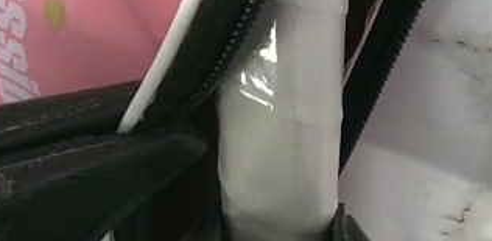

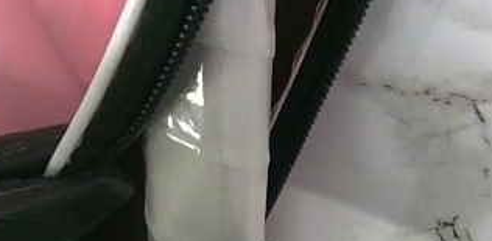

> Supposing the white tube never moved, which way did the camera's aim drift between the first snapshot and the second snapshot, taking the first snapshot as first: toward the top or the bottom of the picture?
The top
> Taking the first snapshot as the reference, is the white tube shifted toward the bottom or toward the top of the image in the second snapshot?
Toward the bottom
